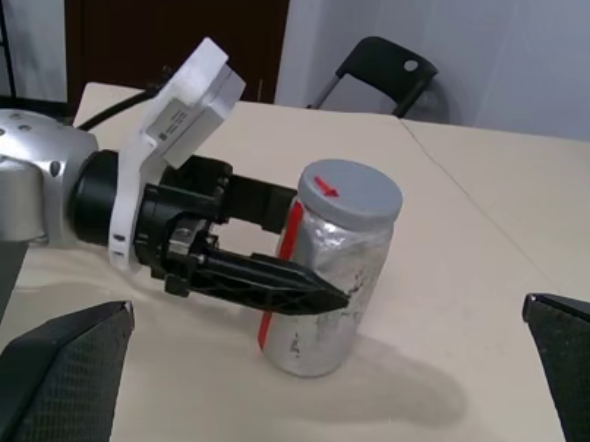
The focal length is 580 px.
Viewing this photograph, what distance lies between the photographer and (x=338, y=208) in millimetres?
260

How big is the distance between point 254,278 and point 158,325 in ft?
0.341

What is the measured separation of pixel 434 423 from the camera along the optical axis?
29.8 centimetres

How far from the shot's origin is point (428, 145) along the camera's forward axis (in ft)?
2.281

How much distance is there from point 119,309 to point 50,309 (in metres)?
0.266

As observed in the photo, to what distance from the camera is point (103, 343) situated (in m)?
0.087

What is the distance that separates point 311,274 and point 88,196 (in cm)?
11.2

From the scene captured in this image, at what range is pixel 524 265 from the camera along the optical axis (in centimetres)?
47.2

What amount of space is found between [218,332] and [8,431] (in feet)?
0.918

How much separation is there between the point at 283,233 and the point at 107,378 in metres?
0.202

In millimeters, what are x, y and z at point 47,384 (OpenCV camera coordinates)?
(-30, 20, 67)

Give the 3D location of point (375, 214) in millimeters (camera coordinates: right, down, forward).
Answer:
(36, -3, 263)

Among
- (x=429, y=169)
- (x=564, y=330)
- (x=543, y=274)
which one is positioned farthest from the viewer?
(x=429, y=169)

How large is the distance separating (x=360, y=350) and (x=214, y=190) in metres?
0.129

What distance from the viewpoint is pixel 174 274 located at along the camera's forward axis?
0.859 ft

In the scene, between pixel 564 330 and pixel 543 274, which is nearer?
pixel 564 330

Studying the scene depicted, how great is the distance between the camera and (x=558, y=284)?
45.4 centimetres

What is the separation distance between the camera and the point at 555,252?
0.504 m

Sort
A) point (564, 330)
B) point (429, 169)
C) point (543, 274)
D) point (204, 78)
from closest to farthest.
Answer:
point (564, 330) → point (204, 78) → point (543, 274) → point (429, 169)

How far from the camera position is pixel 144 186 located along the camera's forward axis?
268 millimetres

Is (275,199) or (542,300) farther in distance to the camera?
(275,199)

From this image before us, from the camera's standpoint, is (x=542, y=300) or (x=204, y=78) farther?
(x=204, y=78)

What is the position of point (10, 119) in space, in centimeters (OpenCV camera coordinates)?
(-13.5, -4.8, 27.1)
